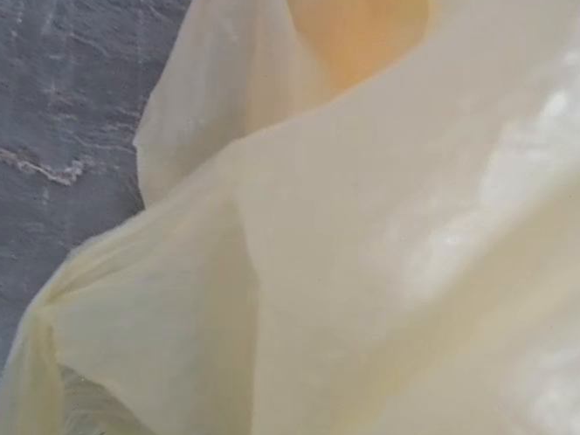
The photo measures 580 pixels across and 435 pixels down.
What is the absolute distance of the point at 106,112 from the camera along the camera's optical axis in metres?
0.131

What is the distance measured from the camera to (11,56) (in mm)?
126

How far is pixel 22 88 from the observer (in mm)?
126

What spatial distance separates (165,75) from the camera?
0.133m

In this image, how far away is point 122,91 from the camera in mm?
131

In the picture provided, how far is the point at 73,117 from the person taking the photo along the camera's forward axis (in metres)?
0.129

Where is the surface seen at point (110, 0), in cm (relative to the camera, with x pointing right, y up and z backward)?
(-3.8, 4.4, -13.0)

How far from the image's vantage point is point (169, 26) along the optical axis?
5.25 inches

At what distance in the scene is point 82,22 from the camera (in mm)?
129

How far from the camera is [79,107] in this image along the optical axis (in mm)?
129
